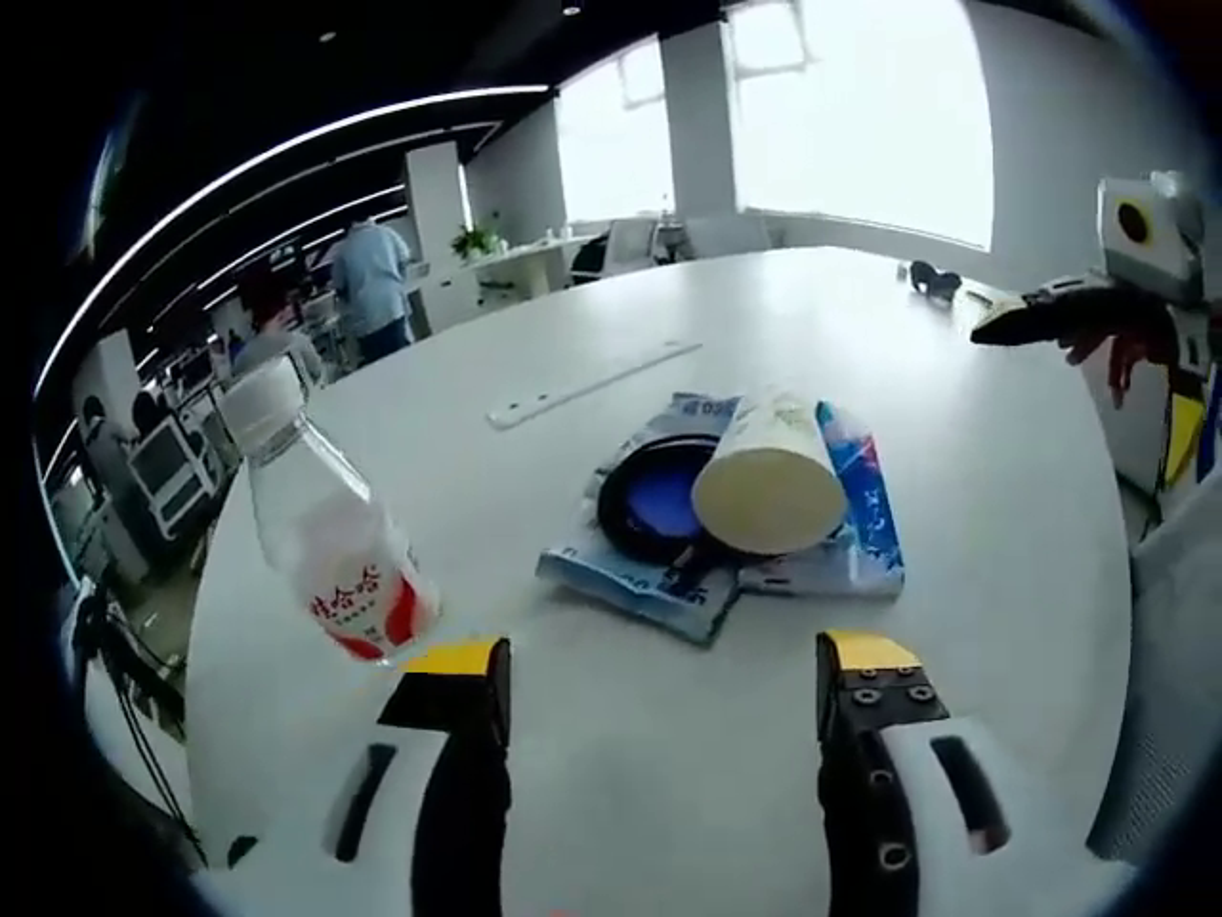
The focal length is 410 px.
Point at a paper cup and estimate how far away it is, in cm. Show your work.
Position in the image: (766, 495)
Edges: (694, 502), (825, 454)
Apparent size = √((825 − 694)² + (502 − 454)²) = 140 px
Real size ≈ 6.7 cm
Depth = focal length × real size ÷ apparent size = 410 × 6.7 ÷ 140 = 19.6 cm
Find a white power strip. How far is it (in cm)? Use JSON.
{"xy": [531, 405], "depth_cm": 42.5}
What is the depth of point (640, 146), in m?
2.633
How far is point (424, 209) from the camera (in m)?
3.718
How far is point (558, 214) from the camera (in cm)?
374.1
